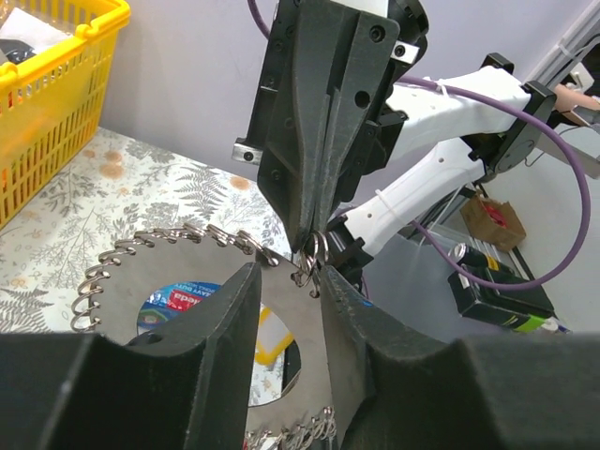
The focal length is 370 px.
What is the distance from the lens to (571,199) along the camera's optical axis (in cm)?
230.7

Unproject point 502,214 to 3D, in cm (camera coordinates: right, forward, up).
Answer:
(154.5, 268.0, 10.4)

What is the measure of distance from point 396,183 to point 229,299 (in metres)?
0.456

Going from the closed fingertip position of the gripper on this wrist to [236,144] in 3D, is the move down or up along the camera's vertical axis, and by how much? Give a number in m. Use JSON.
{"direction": "up", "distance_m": 0.068}

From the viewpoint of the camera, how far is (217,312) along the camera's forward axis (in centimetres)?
9.2

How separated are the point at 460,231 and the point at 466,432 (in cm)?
288.4

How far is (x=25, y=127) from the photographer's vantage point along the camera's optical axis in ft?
1.405

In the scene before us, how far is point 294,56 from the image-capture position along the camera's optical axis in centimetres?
17.5

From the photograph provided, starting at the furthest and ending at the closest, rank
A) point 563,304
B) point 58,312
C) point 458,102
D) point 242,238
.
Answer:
point 563,304, point 58,312, point 458,102, point 242,238

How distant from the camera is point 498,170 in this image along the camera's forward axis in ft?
1.553

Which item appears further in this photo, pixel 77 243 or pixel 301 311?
pixel 77 243

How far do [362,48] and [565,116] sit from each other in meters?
0.517

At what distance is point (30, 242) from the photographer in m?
0.494

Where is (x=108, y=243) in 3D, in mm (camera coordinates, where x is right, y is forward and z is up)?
(-273, 541, -22)

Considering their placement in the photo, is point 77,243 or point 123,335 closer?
point 123,335

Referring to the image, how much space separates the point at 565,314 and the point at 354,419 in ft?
8.723

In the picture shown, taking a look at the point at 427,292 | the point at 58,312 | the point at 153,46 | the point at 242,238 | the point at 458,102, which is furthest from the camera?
the point at 427,292

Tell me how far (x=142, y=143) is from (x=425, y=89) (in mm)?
558

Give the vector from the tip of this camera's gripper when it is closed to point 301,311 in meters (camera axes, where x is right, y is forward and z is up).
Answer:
(0.005, 0.008, -0.018)

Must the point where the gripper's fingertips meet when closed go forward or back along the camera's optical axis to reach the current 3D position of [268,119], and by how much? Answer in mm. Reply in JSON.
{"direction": "forward", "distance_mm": 68}

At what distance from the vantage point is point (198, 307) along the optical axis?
9.6cm

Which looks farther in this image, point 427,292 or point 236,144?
point 427,292

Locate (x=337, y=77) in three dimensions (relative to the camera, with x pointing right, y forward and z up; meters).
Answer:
(0.022, 0.181, 0.074)

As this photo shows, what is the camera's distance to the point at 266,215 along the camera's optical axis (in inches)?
28.41

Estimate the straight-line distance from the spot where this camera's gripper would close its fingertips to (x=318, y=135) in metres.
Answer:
0.064

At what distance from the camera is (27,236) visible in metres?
0.497

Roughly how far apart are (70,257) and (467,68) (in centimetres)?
70.1
